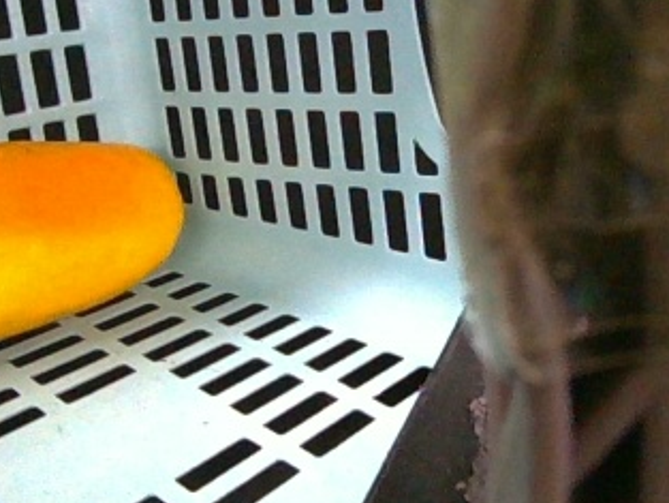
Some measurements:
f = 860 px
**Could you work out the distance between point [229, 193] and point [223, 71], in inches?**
Approximately 1.9in.

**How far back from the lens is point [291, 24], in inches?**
Approximately 11.6in.

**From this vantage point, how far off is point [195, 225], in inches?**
Approximately 13.7in.

